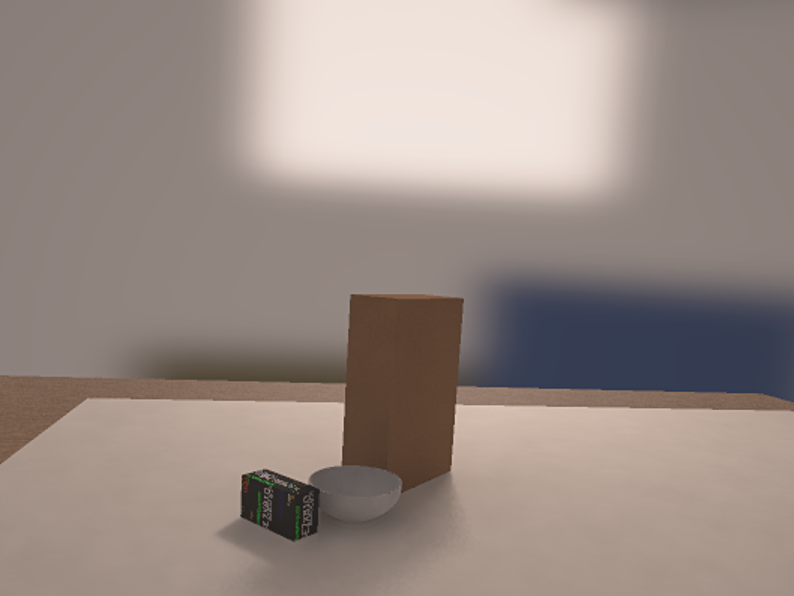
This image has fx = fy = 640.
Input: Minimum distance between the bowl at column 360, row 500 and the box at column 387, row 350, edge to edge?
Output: 0.2 inches
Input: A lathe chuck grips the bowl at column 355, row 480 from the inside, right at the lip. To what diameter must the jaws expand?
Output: 3.7 inches
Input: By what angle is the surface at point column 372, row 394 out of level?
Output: 90 deg
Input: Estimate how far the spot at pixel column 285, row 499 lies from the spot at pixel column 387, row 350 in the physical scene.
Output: 7.5 inches
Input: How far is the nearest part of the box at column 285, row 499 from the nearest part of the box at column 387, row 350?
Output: 4.2 inches
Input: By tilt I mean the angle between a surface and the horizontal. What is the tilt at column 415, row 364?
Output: 90 deg
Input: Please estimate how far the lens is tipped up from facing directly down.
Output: 87 deg
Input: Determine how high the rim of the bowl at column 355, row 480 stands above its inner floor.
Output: 1.2 inches
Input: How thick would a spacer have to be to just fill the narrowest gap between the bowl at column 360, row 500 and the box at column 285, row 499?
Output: 0.4 inches
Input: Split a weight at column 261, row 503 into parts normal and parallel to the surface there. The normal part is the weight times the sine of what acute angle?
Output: 0 deg
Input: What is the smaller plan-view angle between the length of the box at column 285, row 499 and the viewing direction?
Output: 51 deg
